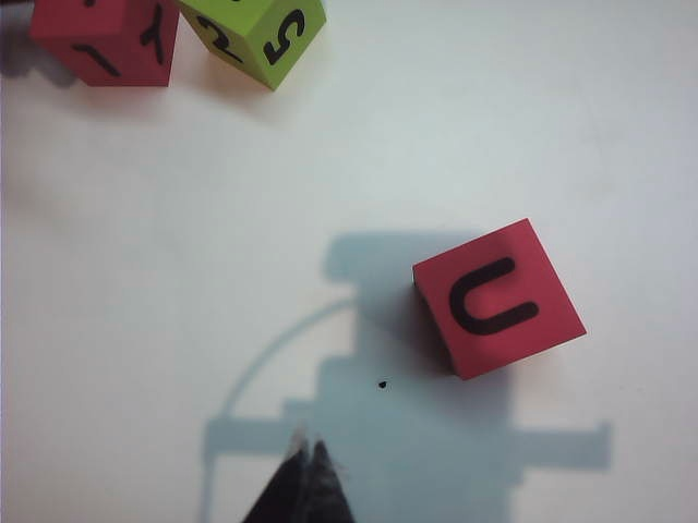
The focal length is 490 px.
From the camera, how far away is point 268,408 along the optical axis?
24.7 cm

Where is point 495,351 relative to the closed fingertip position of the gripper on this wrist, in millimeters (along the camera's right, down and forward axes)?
(63, -2, 95)

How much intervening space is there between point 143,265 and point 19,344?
0.081 meters

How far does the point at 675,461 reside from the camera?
22.0 centimetres

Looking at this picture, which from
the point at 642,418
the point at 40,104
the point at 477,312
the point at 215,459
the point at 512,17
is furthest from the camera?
the point at 40,104

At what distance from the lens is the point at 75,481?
0.253 metres

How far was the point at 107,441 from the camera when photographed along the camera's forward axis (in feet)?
0.834

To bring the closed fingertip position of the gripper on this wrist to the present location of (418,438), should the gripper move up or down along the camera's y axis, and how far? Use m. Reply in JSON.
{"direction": "down", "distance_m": 0.047}

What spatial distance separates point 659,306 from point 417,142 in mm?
141

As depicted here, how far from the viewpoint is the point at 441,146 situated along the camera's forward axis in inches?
10.26

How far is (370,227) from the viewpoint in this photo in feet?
0.845

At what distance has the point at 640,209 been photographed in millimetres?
242

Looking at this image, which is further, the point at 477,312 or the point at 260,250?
the point at 260,250

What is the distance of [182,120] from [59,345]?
140 mm

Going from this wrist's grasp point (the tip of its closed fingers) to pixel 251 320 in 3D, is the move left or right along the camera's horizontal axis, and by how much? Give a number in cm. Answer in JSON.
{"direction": "left", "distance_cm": 4.5}

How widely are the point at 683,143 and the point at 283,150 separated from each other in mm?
203

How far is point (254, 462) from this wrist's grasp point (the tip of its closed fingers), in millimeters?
165

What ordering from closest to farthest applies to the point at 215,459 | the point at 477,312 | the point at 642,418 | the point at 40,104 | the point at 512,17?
the point at 477,312 < the point at 642,418 < the point at 215,459 < the point at 512,17 < the point at 40,104

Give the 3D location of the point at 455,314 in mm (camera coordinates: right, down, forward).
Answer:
(39, 21, 196)

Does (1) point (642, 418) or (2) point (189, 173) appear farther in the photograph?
(2) point (189, 173)

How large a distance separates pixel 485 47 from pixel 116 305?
242 mm

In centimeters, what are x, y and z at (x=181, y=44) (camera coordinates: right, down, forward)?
(-10.2, -12.7, 29.3)

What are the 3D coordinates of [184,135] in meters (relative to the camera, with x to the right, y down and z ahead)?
(-0.096, -0.070, 0.281)

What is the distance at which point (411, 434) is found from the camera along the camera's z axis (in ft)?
0.774

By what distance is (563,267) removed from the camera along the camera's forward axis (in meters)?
0.241

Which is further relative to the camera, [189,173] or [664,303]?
[189,173]
